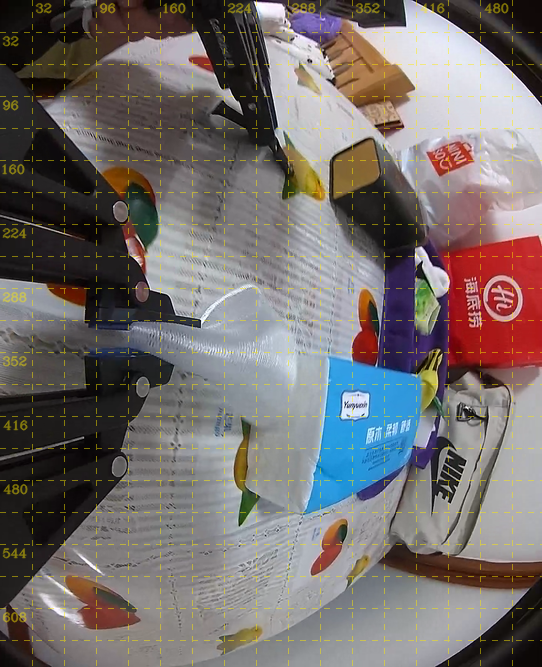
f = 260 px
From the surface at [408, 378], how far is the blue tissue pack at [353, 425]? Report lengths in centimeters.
Best guess: 9.5 centimetres.
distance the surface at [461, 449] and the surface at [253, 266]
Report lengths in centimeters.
About 42.5 centimetres apart.
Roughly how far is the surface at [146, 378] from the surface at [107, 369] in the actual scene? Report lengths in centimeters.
I'd say 1.5 centimetres.
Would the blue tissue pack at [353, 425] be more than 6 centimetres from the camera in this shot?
yep
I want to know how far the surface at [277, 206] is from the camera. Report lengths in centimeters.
The camera is 17.8 centimetres from the surface at [277, 206].
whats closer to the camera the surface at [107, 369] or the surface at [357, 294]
The surface at [107, 369].
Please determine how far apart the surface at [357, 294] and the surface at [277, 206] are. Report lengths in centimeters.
Straight line: 11.8 centimetres.
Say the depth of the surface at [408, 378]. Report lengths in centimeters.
I'd estimate 18.4 centimetres.
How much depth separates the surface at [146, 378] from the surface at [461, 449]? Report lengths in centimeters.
About 21.2 centimetres further away.
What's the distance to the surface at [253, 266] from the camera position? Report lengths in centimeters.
Estimated at 16.1 centimetres.
